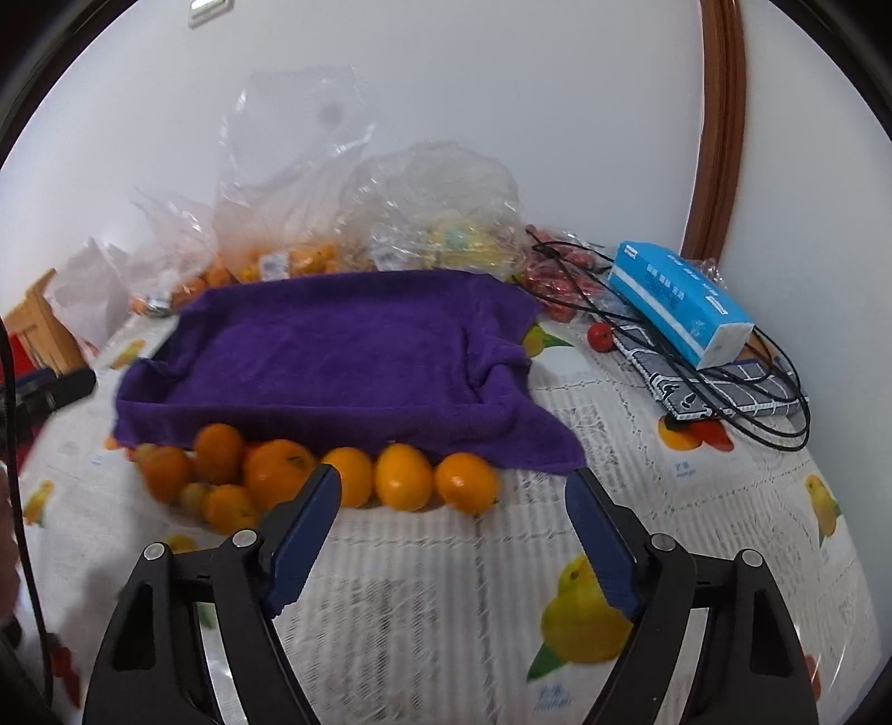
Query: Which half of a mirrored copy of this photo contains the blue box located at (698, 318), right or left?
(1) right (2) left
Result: 2
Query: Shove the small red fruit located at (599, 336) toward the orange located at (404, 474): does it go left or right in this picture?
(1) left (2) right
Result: 1
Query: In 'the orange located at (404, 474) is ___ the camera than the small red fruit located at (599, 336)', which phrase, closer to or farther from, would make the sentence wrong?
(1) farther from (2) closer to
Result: 1
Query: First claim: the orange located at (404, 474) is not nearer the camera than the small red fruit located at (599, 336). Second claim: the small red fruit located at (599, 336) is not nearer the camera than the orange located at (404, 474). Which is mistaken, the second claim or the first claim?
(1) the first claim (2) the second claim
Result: 1
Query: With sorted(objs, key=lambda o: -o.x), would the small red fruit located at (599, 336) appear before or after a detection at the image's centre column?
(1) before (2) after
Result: 1
